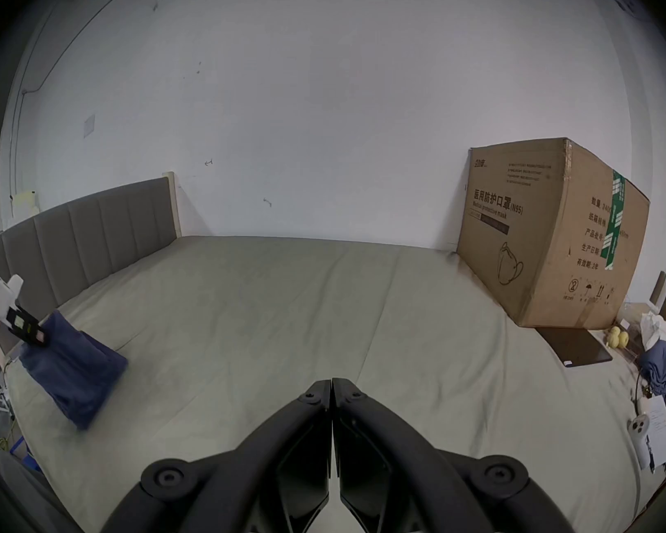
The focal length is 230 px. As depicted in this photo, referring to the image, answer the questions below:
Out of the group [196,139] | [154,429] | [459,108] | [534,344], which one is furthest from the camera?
[196,139]

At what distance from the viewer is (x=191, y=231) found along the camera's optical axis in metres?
1.182

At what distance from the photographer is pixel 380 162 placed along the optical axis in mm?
939

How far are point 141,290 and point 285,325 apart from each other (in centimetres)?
53.0

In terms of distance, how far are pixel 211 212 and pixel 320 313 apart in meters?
0.954

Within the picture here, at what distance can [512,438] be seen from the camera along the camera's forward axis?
214 mm

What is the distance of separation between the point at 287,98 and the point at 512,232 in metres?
1.033

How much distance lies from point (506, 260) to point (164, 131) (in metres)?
1.713

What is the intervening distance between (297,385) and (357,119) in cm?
99.8

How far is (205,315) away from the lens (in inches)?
19.36

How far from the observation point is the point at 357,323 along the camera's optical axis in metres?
0.494

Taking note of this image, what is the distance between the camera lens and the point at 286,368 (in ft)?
1.203

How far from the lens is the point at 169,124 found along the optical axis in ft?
3.097

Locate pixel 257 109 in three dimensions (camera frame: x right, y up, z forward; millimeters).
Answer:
(-352, 738, 900)

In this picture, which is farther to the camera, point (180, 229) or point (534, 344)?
point (180, 229)

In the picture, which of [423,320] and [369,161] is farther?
[369,161]

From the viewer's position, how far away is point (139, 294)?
561 millimetres

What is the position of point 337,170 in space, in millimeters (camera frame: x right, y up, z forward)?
(20, 426, 977)

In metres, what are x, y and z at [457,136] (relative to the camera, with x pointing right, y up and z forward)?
(0.545, 0.584, 0.835)

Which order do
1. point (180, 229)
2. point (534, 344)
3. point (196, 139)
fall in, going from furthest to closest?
point (180, 229) → point (196, 139) → point (534, 344)

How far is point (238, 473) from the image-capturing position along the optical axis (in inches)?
1.60

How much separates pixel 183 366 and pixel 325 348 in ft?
0.898
